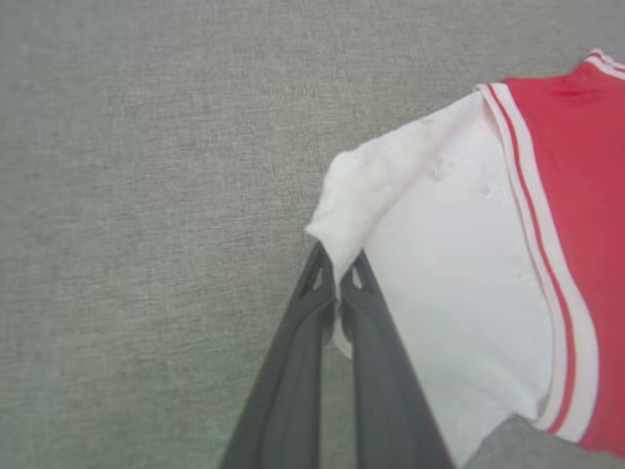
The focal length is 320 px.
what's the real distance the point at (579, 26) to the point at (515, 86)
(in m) about 0.081 m
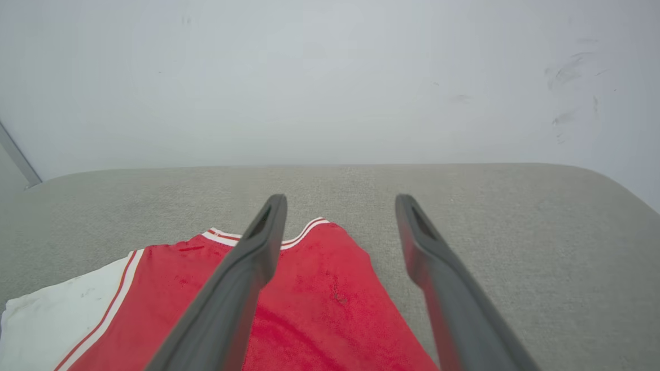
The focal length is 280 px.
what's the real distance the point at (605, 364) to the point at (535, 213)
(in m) about 0.174 m
